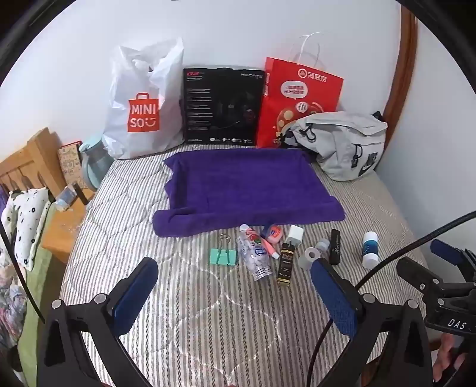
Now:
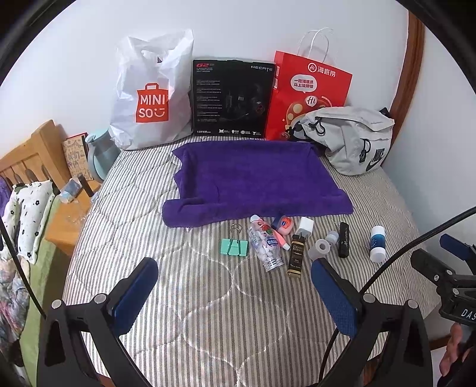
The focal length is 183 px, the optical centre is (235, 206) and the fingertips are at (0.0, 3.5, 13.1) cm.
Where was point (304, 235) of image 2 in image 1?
[294, 243]
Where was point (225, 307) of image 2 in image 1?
[215, 316]
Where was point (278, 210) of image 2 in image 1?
[269, 218]
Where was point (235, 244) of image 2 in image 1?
[223, 253]
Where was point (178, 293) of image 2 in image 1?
[169, 302]
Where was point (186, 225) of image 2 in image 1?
[176, 235]
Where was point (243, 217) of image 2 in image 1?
[233, 227]
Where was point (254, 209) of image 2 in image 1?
[244, 218]
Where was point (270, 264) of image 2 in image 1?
[258, 273]
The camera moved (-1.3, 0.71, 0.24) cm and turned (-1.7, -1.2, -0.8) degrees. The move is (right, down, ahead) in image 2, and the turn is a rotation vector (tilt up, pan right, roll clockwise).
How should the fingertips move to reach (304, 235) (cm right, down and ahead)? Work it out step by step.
Match in image 1: (294, 243)
Lens distortion: small
Corrected for the turn = (294, 243) rotated by (1.7, 1.2, 0.8) degrees = (297, 238)
Shift in x = 297 - 304 = -7 px, too small to triangulate
Estimated depth ≈ 31.1 cm
Right of the camera ≈ 12.5 cm
Down from the camera ≈ 5.2 cm
From the fingertips = (right, down, depth) - fingertips = (12.5, 5.2, 31.1) - (0.0, 3.5, 13.1) = (12.5, 1.7, 18.0) cm
Would the fingertips close on that exact spot? no
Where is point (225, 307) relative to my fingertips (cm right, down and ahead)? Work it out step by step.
Match in image 1: (215, 316)
Lens distortion: too large to triangulate
Estimated depth ≈ 23.4 cm
Right of the camera ≈ -1.4 cm
Down from the camera ≈ 14.6 cm
From the fingertips = (right, down, depth) - fingertips = (-1.4, 14.6, 23.4) - (0.0, 3.5, 13.1) = (-1.4, 11.1, 10.3) cm
Would the fingertips close on that exact spot? no
